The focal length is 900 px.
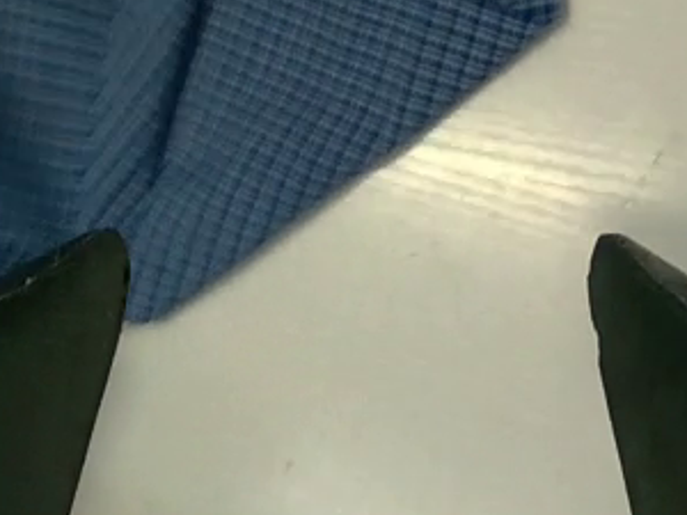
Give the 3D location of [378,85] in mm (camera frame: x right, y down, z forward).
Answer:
(15, -71, 368)

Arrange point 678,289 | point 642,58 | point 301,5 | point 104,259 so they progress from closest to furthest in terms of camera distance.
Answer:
point 678,289
point 104,259
point 642,58
point 301,5

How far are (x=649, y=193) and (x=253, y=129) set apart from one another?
172 millimetres

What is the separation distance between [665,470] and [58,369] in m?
0.079

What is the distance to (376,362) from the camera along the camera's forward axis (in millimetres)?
383

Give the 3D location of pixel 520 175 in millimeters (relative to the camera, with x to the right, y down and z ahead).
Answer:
(70, -32, 350)

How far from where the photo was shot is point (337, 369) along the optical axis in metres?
0.392

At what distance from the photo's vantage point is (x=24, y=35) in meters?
0.426

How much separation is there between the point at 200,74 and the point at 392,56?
3.79 inches

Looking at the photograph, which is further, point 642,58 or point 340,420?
point 340,420

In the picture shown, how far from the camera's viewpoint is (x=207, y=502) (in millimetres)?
426

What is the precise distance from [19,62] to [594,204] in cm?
27.4

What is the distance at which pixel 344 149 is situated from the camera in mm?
379

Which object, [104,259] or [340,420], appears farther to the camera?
[340,420]

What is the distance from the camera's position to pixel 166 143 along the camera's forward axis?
420mm

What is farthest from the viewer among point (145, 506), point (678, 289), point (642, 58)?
point (145, 506)

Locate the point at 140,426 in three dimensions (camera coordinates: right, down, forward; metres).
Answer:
(-0.095, 0.078, 0.440)

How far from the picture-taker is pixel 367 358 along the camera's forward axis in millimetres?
385

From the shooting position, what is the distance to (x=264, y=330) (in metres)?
0.406

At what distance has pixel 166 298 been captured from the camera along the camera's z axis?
1.395 ft

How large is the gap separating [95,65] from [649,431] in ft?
1.231

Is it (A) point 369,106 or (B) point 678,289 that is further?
(A) point 369,106

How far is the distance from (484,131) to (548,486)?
14.0 centimetres
